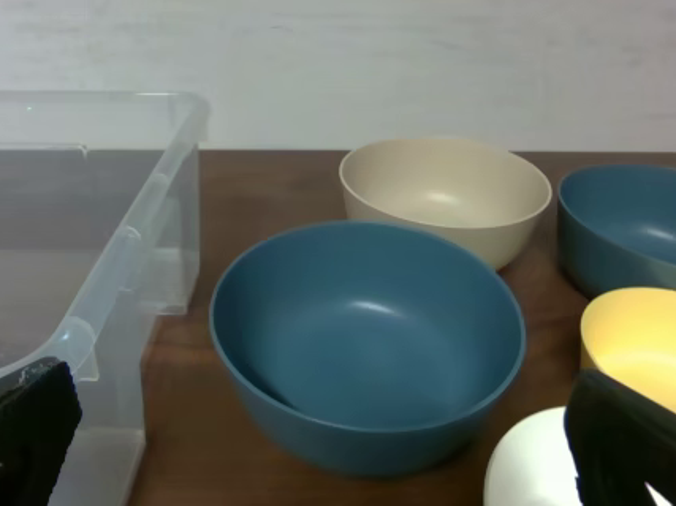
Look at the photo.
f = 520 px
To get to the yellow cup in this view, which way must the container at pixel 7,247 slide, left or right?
Right
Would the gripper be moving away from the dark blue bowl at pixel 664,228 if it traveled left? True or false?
True
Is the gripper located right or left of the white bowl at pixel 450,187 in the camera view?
Left
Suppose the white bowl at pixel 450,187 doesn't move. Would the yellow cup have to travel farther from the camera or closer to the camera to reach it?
Farther
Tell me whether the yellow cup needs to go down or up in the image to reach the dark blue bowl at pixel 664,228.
Up
